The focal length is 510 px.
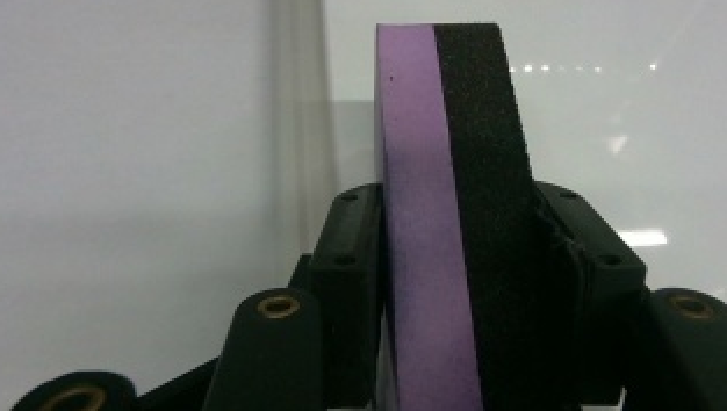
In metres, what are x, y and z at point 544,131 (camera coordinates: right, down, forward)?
(0.061, -0.025, 0.164)

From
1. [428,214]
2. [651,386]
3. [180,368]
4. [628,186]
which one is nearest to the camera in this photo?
[651,386]

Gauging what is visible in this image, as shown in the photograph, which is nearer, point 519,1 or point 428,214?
point 428,214

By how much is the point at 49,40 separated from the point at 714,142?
9.22 inches

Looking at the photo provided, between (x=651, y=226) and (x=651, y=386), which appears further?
(x=651, y=226)

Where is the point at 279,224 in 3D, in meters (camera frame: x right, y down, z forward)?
(-0.024, 0.006, 0.152)

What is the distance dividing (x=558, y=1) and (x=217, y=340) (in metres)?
0.17

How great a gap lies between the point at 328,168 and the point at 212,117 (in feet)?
0.15

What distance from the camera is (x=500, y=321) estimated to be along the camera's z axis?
3.14 inches

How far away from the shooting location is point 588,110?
0.550 feet

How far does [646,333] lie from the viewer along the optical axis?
6.5 cm

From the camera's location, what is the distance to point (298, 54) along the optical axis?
0.18m

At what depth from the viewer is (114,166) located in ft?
0.53

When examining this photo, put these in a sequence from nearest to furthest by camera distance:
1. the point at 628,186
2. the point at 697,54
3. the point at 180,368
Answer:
the point at 180,368, the point at 628,186, the point at 697,54

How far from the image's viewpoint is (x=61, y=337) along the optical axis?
0.14 meters

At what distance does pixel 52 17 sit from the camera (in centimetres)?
19.3

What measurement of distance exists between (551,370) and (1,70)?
0.20m

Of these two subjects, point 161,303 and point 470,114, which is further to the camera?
point 161,303

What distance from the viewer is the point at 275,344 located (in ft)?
0.21

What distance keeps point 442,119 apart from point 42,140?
5.31 inches

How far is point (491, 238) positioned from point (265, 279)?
0.08 metres

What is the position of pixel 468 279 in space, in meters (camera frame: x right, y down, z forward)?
(0.018, 0.012, 0.083)

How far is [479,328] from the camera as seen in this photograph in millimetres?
79
